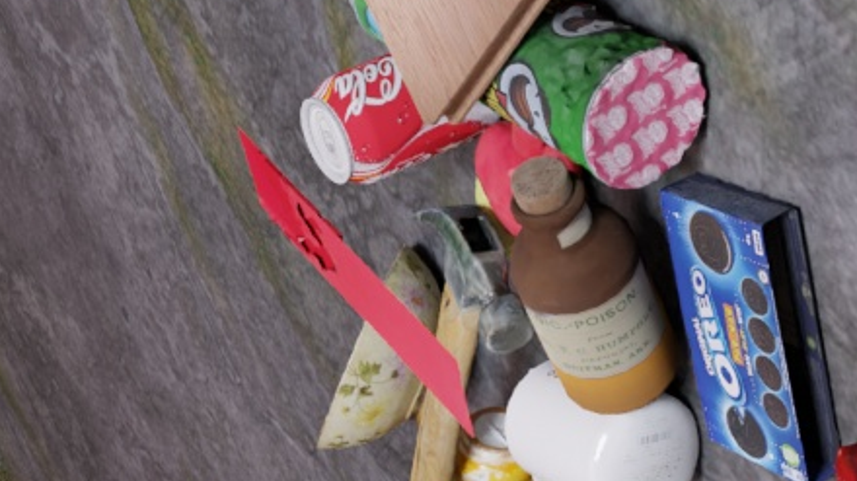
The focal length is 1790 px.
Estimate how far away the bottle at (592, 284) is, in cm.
92.5
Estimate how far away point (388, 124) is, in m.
0.98
